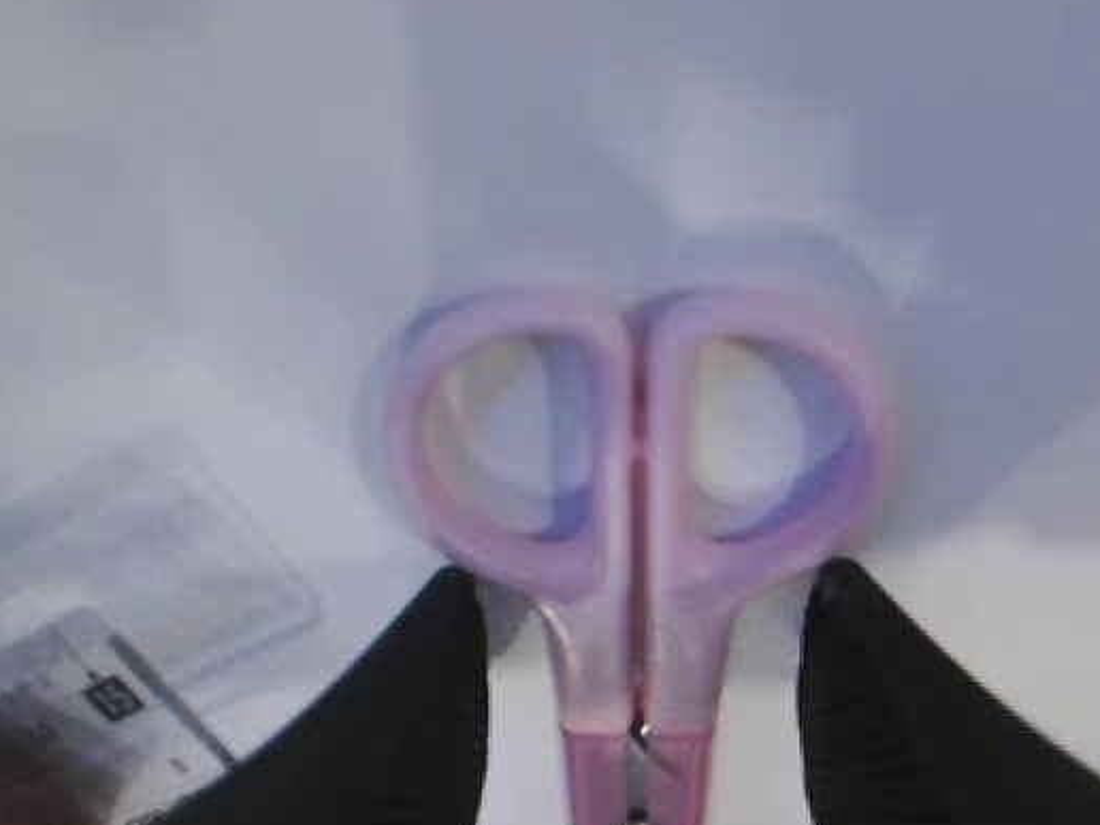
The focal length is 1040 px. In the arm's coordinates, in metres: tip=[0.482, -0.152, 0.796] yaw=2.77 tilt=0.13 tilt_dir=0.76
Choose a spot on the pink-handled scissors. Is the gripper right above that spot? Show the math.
Pink-handled scissors: at (640, 593)
Where the gripper would land: (638, 592)
Error right in the picture ≈ 0.000 m
Error up in the picture ≈ 0.000 m
Picture right, in the arm's axes = (cos(yaw), sin(yaw)) = (cos(2.77), sin(2.77)) = (-0.932, 0.363)
Picture up, in the arm's axes = (-sin(yaw), cos(yaw)) = (-0.363, -0.932)
Move = error right * picture right + error up * picture up = 0.000 * (-0.932, 0.363) + 0.000 * (-0.363, -0.932) = (0.000, 0.000) m
New position = tip + move = (0.482, -0.152) + (0.000, 0.000) = (0.482, -0.152) m
Length of the move = sqrt(0.000^2 + 0.000^2) = 0.000 m
Lined up (within 0.02 m)? 0.000 < 0.02, so yes
